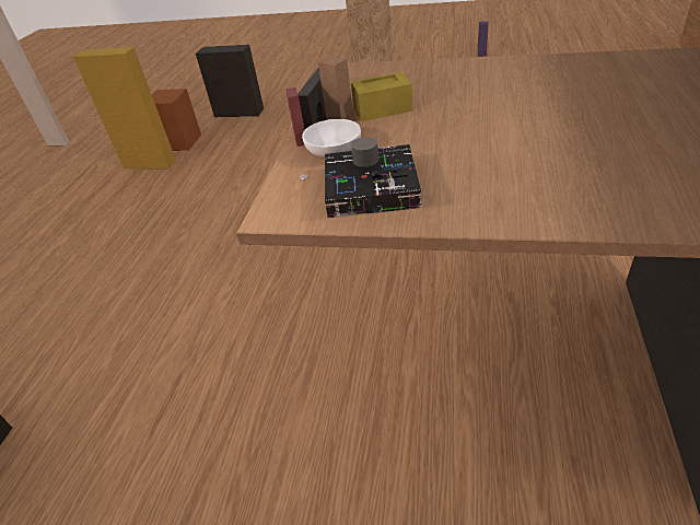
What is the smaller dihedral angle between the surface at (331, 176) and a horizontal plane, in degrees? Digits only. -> 0
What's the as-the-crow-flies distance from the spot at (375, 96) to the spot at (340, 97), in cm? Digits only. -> 8.2
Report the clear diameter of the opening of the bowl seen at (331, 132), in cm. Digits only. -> 12.1
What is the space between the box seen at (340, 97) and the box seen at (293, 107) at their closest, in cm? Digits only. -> 9.1
